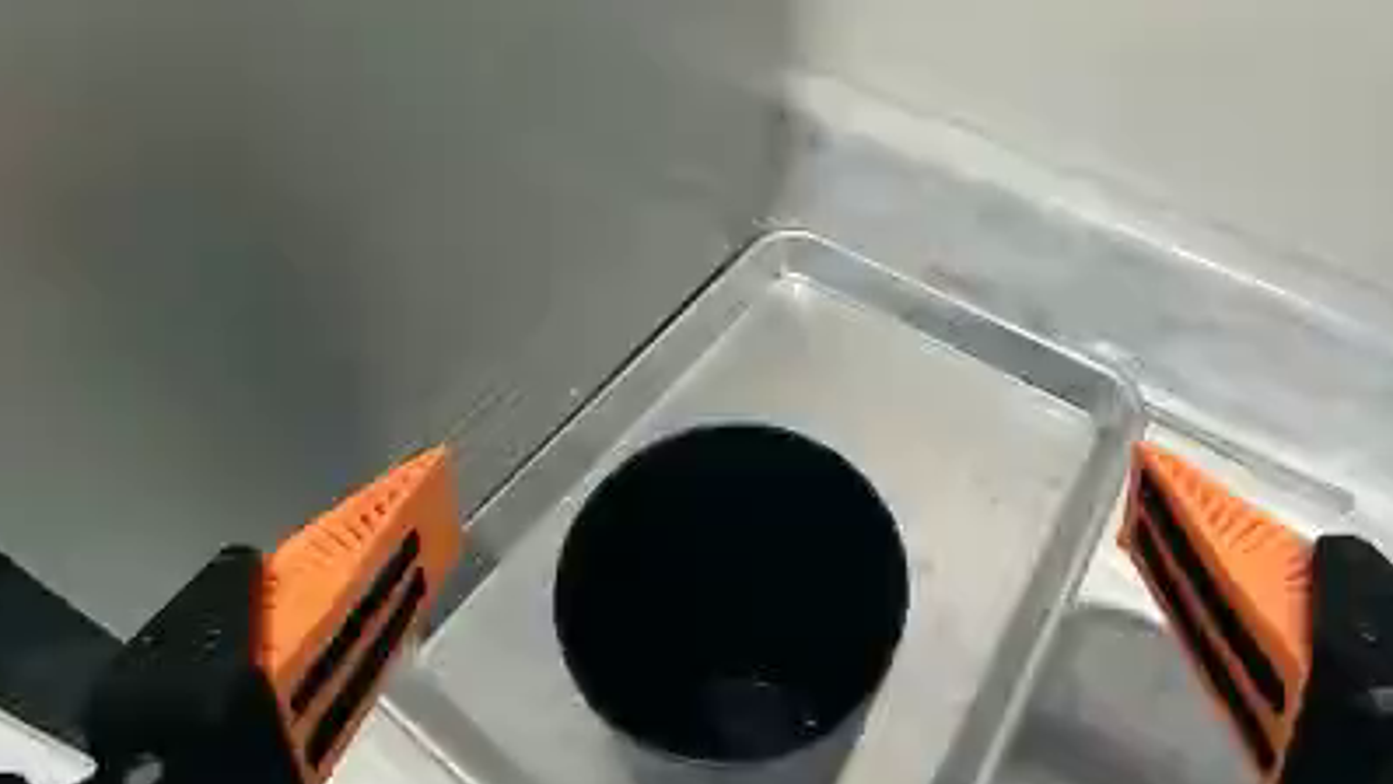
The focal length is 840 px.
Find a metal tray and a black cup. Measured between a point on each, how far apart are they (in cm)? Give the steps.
Metal tray: pixel (988, 435), depth: about 44.3 cm
Black cup: pixel (733, 568), depth: about 28.5 cm
Difference in the image plane: about 12.6 cm
Depth difference = 44.3 - 28.5 = 15.8 cm
Total distance = sqrt(difference in the image plane^2 + depth difference^2) = sqrt(12.6^2 + 15.8^2) = 20.2 cm
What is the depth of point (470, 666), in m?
0.348
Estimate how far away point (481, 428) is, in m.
0.346
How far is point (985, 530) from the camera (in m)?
0.403
